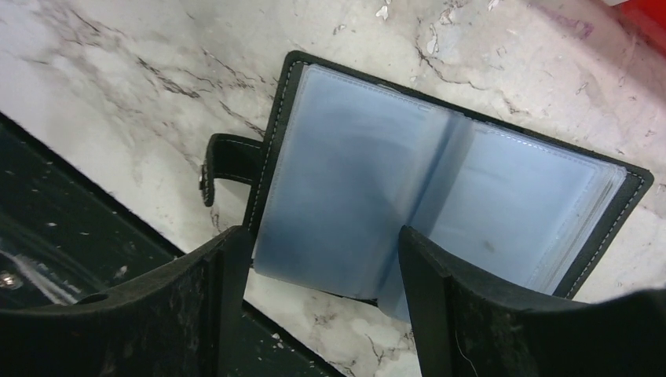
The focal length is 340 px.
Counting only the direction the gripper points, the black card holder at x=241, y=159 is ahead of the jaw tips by one inch.
